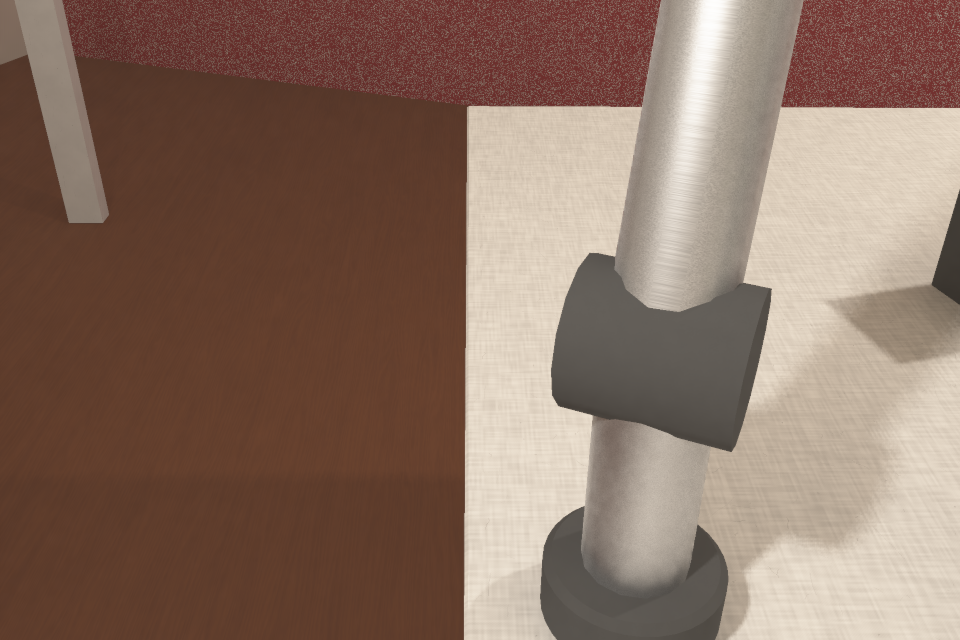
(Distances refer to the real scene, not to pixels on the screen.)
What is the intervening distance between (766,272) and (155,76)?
311.9 cm

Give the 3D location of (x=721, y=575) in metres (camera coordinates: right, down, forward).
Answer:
(0.111, 0.118, 0.435)

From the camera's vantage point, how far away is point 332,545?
56.90 inches

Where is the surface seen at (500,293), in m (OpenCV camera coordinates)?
(0.016, -0.020, 0.723)

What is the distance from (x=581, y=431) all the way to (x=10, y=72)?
3.499 m

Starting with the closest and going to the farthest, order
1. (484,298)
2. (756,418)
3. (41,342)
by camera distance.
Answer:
(756,418) < (484,298) < (41,342)

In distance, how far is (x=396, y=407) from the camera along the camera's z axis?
1.743 m

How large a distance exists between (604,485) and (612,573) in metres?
0.047

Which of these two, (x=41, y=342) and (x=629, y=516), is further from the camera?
(x=41, y=342)

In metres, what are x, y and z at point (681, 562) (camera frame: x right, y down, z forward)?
(0.090, 0.108, 0.420)

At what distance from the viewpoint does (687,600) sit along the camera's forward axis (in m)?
0.422

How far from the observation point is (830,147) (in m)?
0.986

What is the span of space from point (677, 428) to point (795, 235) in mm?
503

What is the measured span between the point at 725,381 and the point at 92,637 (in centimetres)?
120.9

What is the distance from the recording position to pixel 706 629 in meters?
0.423

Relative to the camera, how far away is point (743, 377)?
0.340 metres

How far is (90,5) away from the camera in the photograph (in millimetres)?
3481

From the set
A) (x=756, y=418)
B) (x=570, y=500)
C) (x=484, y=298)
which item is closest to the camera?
(x=570, y=500)

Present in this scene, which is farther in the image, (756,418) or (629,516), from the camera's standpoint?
(756,418)

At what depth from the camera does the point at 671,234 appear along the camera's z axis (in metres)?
0.348

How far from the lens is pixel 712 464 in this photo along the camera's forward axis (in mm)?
555

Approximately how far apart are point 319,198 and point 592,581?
86.37 inches
